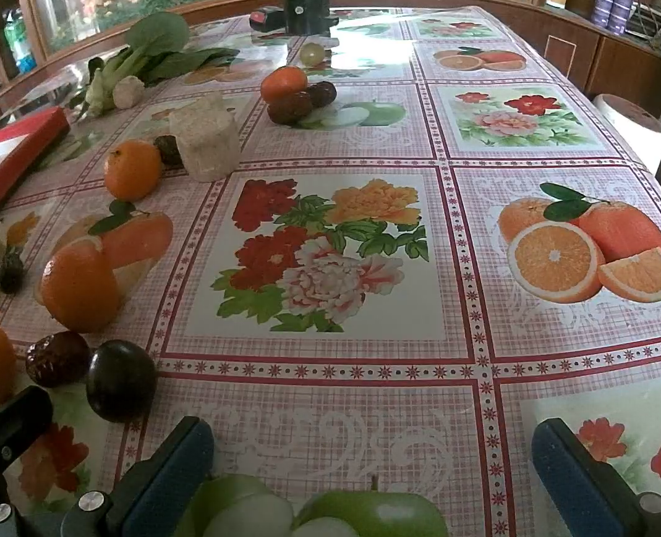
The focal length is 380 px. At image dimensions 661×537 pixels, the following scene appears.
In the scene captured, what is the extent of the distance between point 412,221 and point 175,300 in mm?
109

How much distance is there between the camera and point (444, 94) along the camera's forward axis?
0.832ft

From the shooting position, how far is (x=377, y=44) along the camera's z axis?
0.355m

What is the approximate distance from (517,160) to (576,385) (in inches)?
5.23

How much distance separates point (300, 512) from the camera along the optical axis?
0.311ft

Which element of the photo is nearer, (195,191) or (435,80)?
(195,191)

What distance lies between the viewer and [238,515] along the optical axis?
0.311 feet

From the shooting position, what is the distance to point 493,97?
245 millimetres

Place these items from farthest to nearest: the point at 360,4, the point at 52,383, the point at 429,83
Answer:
the point at 360,4 > the point at 429,83 > the point at 52,383

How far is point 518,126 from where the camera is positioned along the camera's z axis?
0.701 ft

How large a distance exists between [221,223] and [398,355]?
0.107 m

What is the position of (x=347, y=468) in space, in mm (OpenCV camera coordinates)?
(4, 60, 103)

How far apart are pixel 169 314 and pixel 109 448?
5.9 centimetres

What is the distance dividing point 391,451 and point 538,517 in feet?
0.170

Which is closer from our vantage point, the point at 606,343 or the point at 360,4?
the point at 606,343

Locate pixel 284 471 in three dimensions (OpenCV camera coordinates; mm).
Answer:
(-15, 61, 104)

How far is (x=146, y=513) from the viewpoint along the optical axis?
0.064 metres

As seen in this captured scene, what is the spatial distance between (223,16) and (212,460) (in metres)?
1.313

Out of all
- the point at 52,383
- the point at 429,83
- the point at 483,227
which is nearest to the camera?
the point at 52,383

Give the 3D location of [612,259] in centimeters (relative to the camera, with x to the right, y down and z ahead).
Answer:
(12.5, -0.8, 13.7)

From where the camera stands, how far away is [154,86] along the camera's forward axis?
1.106ft

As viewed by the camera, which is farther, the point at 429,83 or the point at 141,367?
the point at 429,83

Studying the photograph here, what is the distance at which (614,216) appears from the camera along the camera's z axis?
0.499ft
